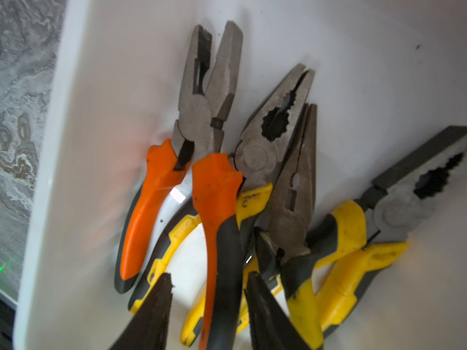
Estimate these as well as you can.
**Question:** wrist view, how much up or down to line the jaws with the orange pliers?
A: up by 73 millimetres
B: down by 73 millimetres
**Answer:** A: up by 73 millimetres

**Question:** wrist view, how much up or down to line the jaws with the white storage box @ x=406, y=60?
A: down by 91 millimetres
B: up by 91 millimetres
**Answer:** B: up by 91 millimetres

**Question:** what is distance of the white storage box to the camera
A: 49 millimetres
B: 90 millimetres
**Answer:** B: 90 millimetres

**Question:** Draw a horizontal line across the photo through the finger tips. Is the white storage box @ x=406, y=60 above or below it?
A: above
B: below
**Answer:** A: above

